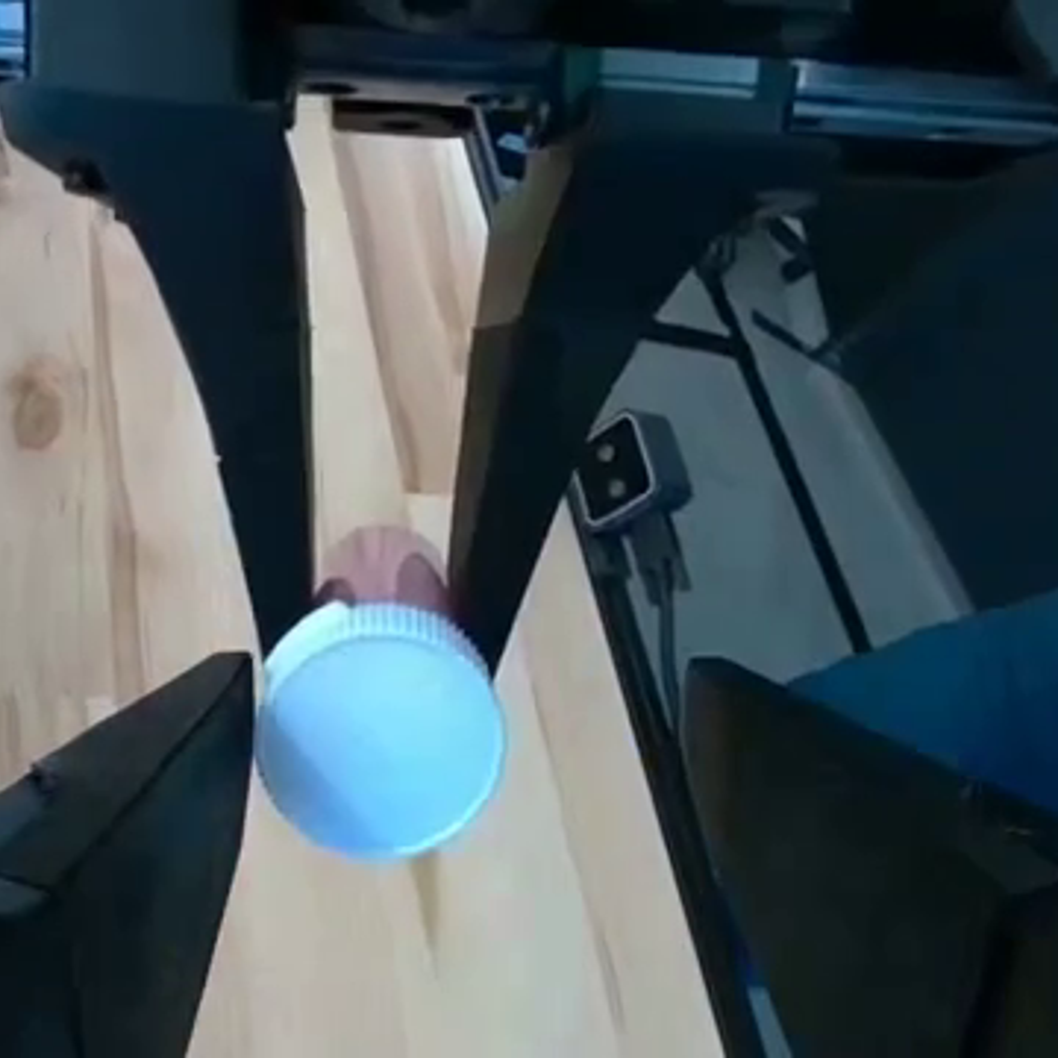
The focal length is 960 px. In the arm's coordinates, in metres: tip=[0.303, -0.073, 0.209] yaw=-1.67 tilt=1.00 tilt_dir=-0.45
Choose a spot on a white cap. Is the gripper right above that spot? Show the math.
White cap: pixel (380, 730)
Where the gripper would land: (76, 961)
Error right in the picture ≈ -0.014 m (measured in the arm's xy plane; from this camera angle, the point appears right of the landing spot)
Error up in the picture ≈ -0.006 m (measured in the arm's xy plane; from this camera angle, the point appears above the landing spot)
Picture right, in the arm's axes = (cos(yaw), sin(yaw)) = (cos(-1.67), sin(-1.67)) = (-0.099, -0.995)
Picture up, in the arm's axes = (-sin(yaw), cos(yaw)) = (0.995, -0.099)
Move = error right × picture right + error up × picture up = -0.014 × (-0.099, -0.995) + (-0.006) × (0.995, -0.099) = (-0.005, 0.015) m
Target = tip + move = (0.303, -0.073) + (-0.005, 0.015) = (0.298, -0.058) m
Distance to move = √((-0.005)² + 0.015²) = 0.016 m
Lined up (within 0.02 m)? 0.016 < 0.02, so yes
